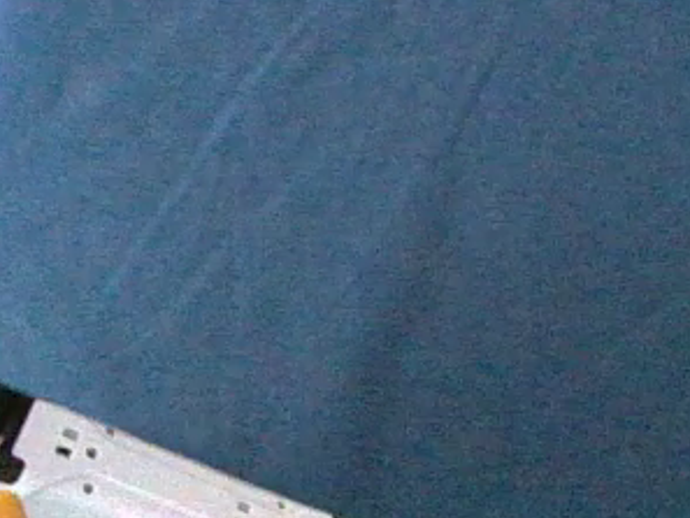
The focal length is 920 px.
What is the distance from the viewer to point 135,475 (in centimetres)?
50.6

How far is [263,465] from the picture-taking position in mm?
96

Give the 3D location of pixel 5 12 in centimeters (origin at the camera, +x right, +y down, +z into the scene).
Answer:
(-3.3, -2.4, 9.4)

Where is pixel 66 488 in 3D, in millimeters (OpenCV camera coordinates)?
(-138, 115, 487)

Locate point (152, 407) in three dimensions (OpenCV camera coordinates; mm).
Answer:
(-19, 15, 96)

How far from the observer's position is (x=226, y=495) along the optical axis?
52.9cm

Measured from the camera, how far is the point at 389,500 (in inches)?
3.78

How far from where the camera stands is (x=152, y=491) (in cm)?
50.6

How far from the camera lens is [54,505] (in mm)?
488

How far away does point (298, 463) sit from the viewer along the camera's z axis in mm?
96

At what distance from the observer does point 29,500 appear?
0.485 m

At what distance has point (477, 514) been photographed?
96 mm
